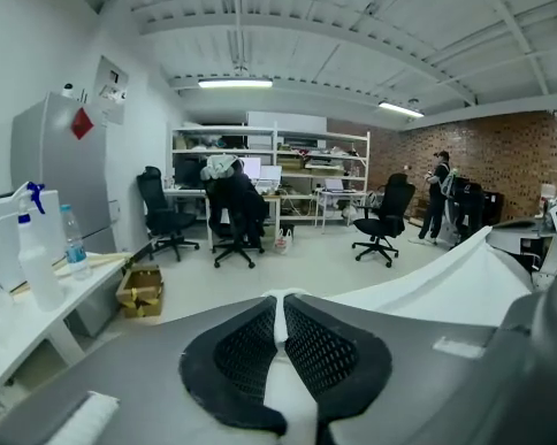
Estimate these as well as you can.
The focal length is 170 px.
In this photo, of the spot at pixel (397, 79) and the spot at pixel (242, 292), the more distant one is the spot at pixel (397, 79).
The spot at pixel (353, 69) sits 2.06 m from the camera.
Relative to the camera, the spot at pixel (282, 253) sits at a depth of 2.22 m.
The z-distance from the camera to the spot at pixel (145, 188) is 1.68 m.
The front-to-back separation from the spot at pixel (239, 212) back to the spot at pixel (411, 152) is 1.83 m.
